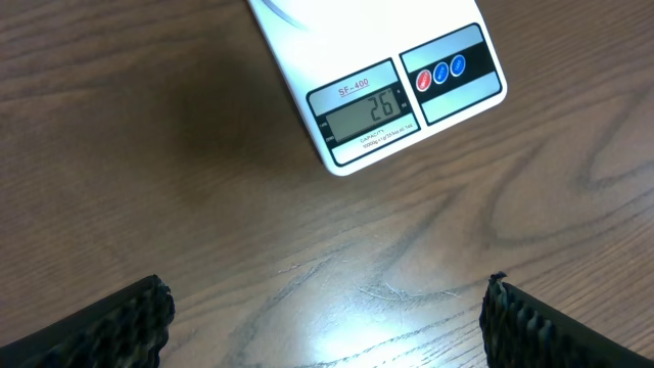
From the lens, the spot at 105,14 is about 0.233 m away.
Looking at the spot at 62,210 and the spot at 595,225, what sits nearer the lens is the spot at 62,210.
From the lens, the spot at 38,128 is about 0.222 m away.
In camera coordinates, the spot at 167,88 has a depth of 0.234 m.
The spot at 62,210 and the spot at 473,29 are 0.315 m apart.
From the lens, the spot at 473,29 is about 0.242 m away.
